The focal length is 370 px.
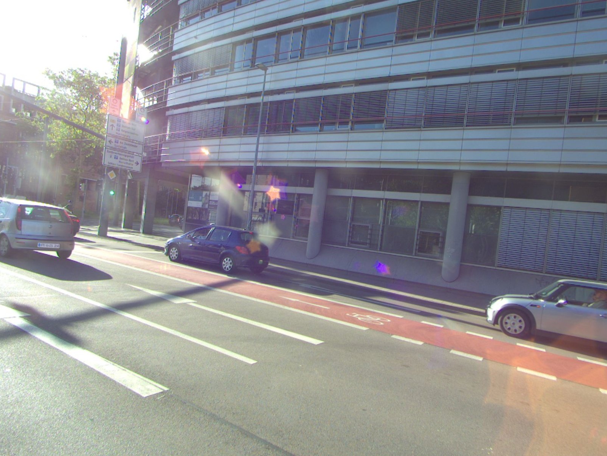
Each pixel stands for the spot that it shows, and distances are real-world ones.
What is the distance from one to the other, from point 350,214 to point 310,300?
25.5 ft

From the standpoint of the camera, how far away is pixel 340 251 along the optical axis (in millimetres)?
16524

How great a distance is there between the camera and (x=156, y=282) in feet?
29.9

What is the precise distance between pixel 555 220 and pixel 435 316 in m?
6.62

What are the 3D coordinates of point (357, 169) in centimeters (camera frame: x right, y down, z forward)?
(230, -237, 1577)

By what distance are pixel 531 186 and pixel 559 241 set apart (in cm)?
204

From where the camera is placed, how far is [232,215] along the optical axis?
20.8 meters

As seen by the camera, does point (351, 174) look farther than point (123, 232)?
No

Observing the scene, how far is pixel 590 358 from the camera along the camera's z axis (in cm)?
704

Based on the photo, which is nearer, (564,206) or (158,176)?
(564,206)

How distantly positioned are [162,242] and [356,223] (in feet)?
37.8

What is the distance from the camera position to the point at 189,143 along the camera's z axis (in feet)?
70.2

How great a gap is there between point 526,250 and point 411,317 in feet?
22.6

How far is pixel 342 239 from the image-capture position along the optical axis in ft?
55.7

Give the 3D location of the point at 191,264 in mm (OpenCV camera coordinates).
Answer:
(-4096, 1285, 13797)

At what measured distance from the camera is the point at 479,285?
43.2ft

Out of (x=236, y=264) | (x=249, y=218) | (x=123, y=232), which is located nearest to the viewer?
(x=236, y=264)

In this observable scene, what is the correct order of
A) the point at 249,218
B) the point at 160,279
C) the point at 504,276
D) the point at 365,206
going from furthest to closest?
1. the point at 249,218
2. the point at 365,206
3. the point at 504,276
4. the point at 160,279

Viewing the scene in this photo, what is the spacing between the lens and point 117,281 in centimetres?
854

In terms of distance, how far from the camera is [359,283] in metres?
13.5

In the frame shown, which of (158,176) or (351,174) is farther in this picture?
(158,176)

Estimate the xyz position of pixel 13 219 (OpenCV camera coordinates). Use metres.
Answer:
(-7.50, -0.21, 9.84)

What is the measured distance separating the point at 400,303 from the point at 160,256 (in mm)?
9475
